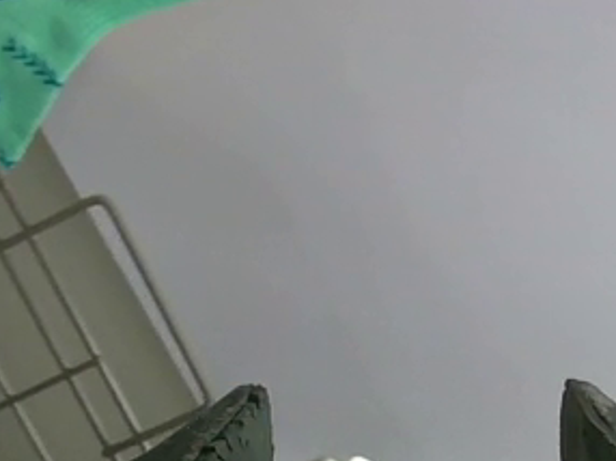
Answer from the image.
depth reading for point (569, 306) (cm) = 83.9
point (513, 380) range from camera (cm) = 86.7
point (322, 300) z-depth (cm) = 89.4
